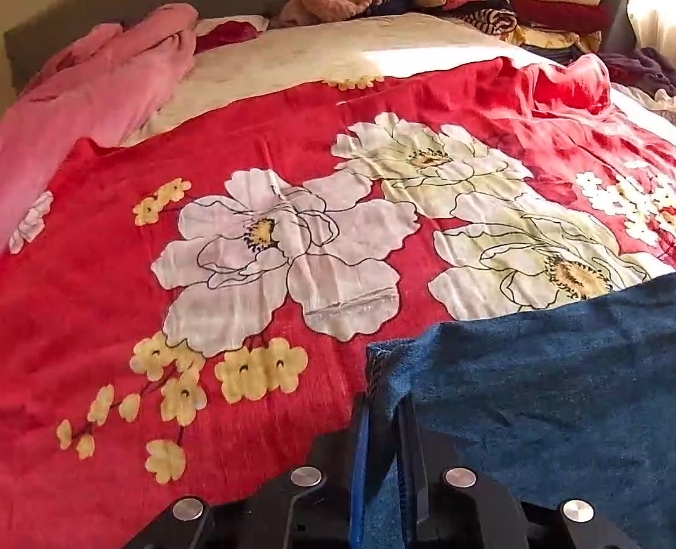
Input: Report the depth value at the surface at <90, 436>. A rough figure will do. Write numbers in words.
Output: one hundred fifty-six millimetres
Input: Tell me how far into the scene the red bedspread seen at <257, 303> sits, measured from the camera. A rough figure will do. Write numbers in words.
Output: one hundred ninety-five millimetres
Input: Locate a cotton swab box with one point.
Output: not in this picture
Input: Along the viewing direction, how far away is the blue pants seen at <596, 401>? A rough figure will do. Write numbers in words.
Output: one hundred fifteen millimetres
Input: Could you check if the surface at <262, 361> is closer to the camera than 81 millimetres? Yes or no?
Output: no
